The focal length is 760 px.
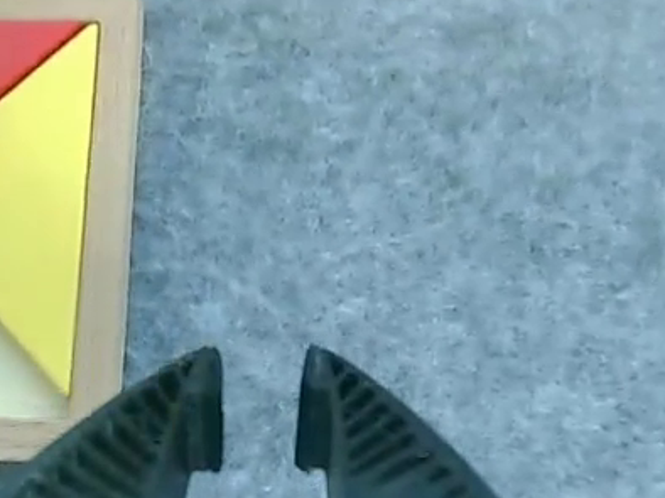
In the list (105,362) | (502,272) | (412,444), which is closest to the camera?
(412,444)

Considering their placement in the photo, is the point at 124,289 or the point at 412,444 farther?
the point at 124,289

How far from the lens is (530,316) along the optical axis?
7.79 inches

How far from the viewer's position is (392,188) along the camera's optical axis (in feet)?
0.66

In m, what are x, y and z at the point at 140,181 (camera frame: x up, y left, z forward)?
(0.018, 0.051, 0.198)

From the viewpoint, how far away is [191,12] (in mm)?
207

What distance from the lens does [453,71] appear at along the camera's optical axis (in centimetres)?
20.9

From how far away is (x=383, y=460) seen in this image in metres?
0.10

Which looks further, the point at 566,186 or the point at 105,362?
the point at 566,186

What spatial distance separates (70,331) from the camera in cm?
17.9

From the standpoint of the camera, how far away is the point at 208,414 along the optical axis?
116 mm

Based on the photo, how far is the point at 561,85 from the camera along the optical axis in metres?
0.21

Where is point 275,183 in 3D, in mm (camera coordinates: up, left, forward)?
(17, 15, 200)

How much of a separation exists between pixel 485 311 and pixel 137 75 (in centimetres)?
10.9

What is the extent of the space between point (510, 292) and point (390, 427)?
9.9 cm

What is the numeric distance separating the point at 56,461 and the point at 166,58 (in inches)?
5.35

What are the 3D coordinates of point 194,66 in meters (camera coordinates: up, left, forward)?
(0.050, 0.038, 0.205)

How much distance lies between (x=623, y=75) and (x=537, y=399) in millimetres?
91

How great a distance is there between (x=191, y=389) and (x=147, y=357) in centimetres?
8.0

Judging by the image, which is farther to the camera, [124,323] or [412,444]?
[124,323]

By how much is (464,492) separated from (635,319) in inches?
4.73

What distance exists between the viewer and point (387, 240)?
0.653 ft

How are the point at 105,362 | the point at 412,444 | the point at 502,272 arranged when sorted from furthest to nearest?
the point at 502,272 → the point at 105,362 → the point at 412,444
